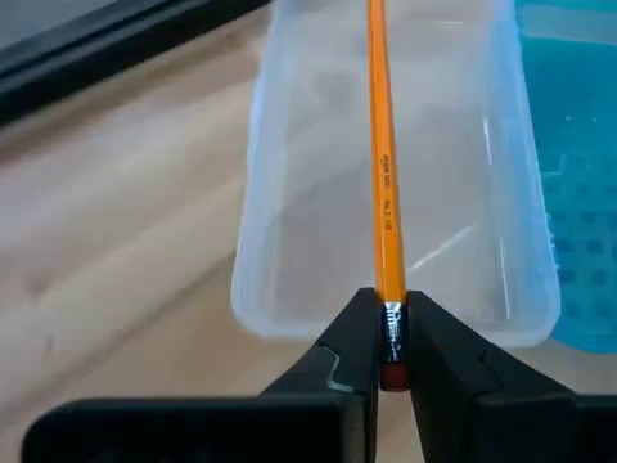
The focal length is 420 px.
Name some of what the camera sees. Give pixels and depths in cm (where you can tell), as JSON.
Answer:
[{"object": "orange pencil", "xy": [381, 153]}, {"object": "metal ferrule", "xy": [391, 320], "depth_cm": 9.0}]

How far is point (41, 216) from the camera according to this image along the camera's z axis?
0.785 ft

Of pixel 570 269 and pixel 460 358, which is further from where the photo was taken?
pixel 570 269

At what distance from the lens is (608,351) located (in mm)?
194

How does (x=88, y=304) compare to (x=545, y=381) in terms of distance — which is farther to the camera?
(x=88, y=304)

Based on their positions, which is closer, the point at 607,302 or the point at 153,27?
the point at 607,302

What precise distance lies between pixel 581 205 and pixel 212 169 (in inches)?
8.70

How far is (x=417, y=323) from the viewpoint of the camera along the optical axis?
0.082 m

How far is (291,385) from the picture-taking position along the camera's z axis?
0.061 m

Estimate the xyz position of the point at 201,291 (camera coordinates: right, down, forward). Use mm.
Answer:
(-55, 31, 224)

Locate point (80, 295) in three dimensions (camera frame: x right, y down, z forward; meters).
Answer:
(-0.113, 0.032, 0.220)

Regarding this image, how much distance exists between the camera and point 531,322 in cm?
20.3

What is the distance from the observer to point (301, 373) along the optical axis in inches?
2.55

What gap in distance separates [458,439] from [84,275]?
21.5cm

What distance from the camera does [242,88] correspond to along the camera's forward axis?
285 millimetres

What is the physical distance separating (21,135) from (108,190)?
0.231 ft

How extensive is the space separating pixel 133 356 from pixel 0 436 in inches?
2.29

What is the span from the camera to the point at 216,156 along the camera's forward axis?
26.1 cm
